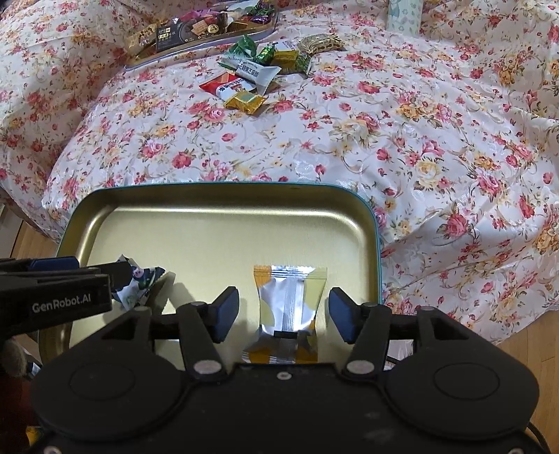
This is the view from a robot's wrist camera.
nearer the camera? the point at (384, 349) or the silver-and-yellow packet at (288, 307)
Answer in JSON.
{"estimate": "point at (384, 349)"}
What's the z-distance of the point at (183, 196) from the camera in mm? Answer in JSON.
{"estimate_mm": 236}
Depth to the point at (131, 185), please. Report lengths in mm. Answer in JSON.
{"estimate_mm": 251}
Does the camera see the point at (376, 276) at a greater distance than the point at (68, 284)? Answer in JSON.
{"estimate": true}
